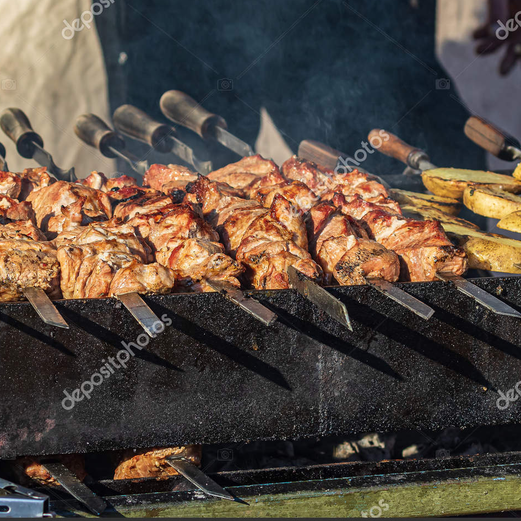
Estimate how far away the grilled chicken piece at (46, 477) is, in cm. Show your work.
Edges: (23, 473), (85, 469)
Physical size ≈ 21.8 cm
Apparent size = √((85 - 23)² + (473 - 469)²) = 62 px
Focal length ≈ 770 px
Depth = focal length · physical size / apparent size = 770 · 21.8 / 62 = 270.7 cm
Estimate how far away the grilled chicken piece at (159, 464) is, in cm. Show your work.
Edges: (116, 467), (200, 460)
Physical size ≈ 32.1 cm
Apparent size = √((200 - 116)² + (467 - 460)²) = 84 px
Depth = focal length · physical size / apparent size = 770 · 32.1 / 84 = 294.2 cm
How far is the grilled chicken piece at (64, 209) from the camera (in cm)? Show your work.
Edges: (35, 218), (106, 195)
Physical size ≈ 33.3 cm
Apparent size = √((106 - 35)² + (218 - 195)²) = 75 px
Depth = focal length · physical size / apparent size = 770 · 33.3 / 75 = 341.9 cm
